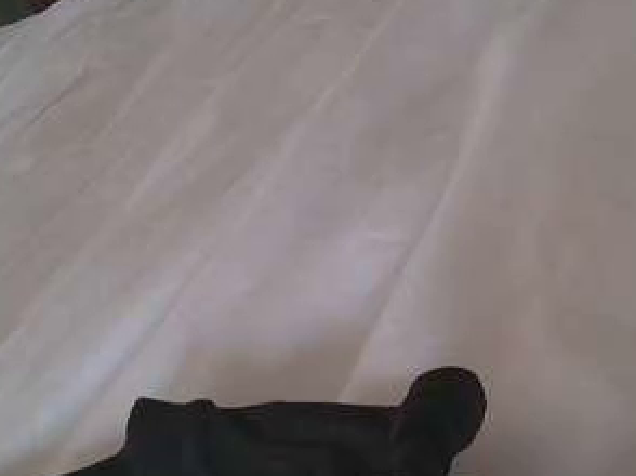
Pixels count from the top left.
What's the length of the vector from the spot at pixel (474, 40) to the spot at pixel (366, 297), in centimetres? 17.9
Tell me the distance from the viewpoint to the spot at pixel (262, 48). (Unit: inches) 23.9
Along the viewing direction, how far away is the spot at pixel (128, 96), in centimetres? 68.9
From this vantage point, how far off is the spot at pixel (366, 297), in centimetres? 31.6
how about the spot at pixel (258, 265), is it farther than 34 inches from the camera No
